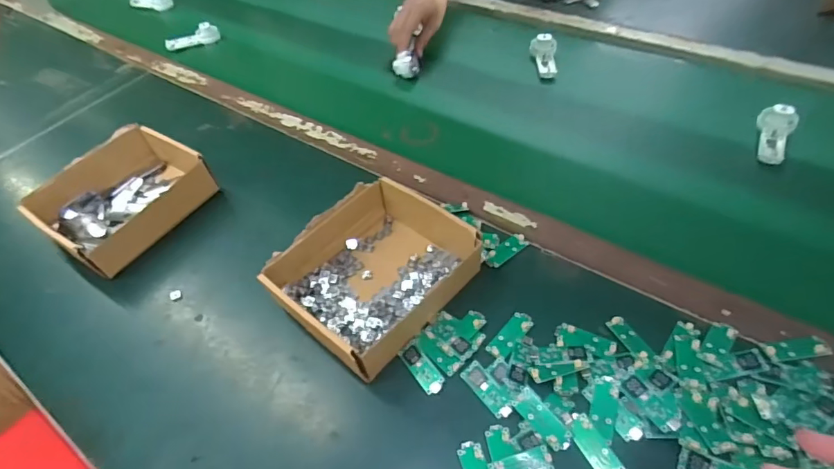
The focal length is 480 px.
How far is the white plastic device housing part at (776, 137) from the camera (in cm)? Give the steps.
Edges: (783, 103), (763, 163)
Physical size ~ 7.4 cm
Apparent size = sqrt((783 - 763)**2 + (163 - 103)**2) = 63 px
Depth = focal length * physical size / apparent size = 480 * 7.4 / 63 = 56.4 cm
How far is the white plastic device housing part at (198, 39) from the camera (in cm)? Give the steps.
Edges: (164, 42), (219, 31)
Physical size ~ 10.0 cm
Apparent size = sqrt((219 - 164)**2 + (42 - 31)**2) = 56 px
Depth = focal length * physical size / apparent size = 480 * 10.0 / 56 = 85.7 cm
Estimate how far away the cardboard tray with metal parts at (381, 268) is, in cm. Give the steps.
Edges: (435, 203), (308, 332)
Physical size ~ 17.6 cm
Apparent size = sqrt((435 - 308)**2 + (332 - 203)**2) = 181 px
Depth = focal length * physical size / apparent size = 480 * 17.6 / 181 = 46.7 cm
